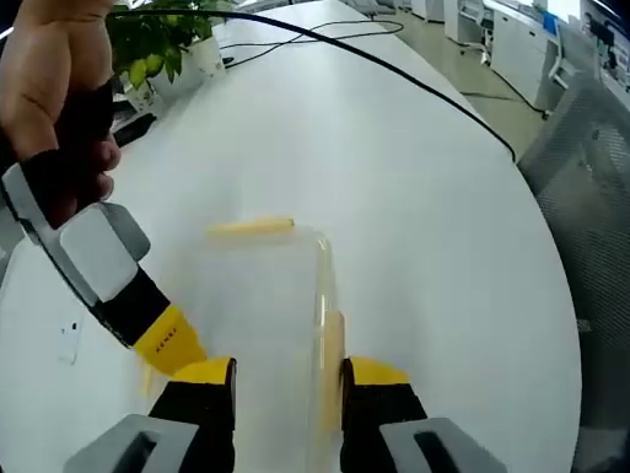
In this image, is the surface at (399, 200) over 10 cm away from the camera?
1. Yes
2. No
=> 1
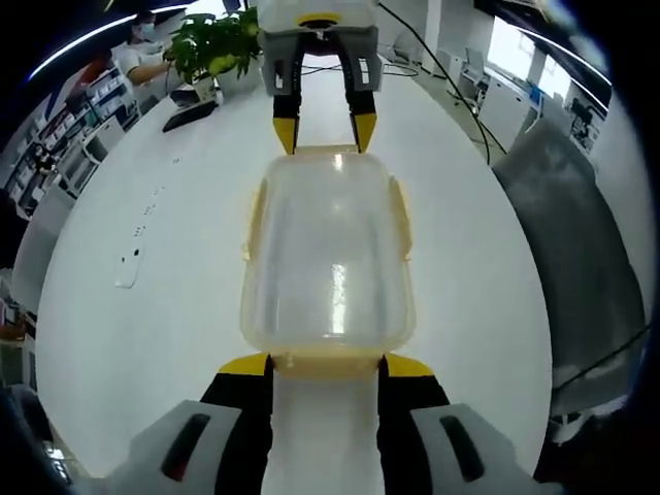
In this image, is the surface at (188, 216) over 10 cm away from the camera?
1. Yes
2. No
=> 1
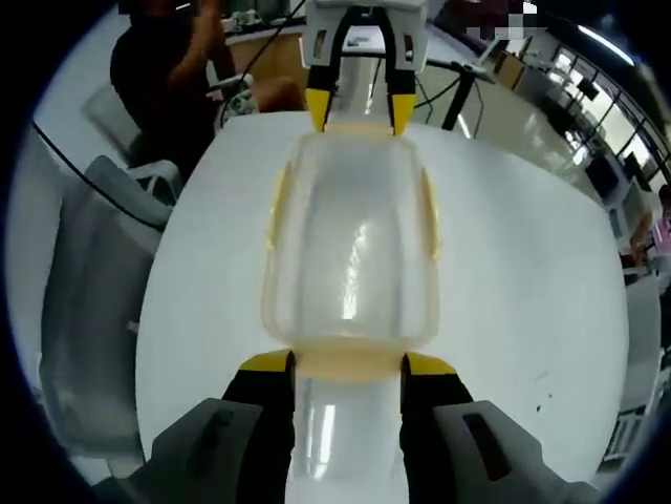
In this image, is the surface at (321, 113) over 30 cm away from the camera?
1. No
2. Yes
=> 1
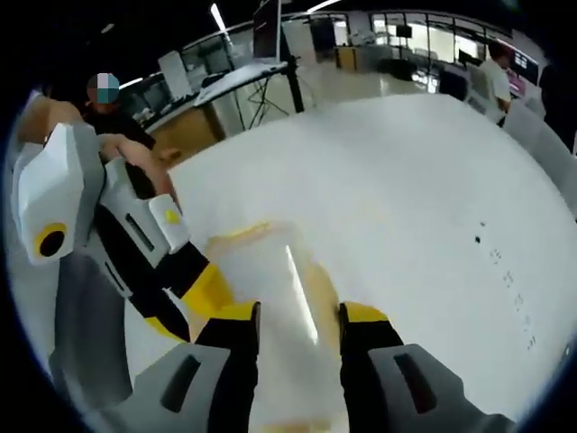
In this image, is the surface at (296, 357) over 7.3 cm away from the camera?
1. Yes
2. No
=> 1
